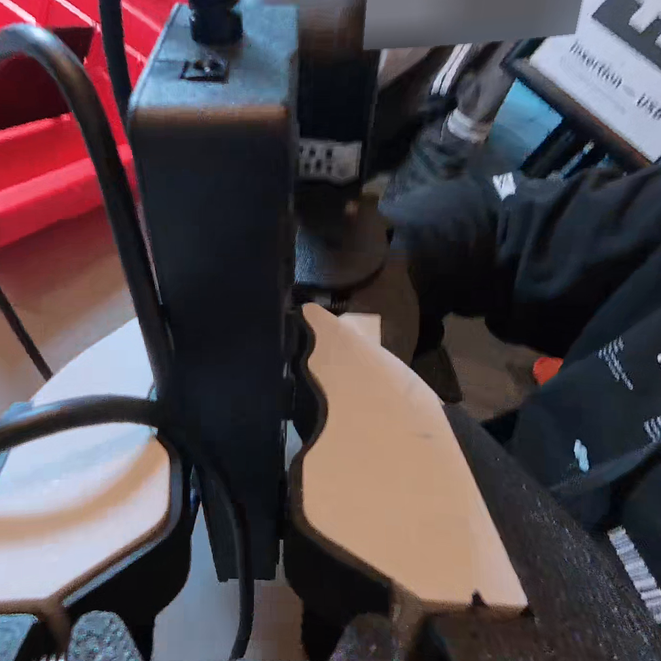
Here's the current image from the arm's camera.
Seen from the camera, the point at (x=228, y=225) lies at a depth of 0.072 meters.
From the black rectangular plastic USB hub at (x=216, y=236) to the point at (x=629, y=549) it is 0.328 meters.
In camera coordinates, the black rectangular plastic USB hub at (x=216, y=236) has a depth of 0.073 meters.
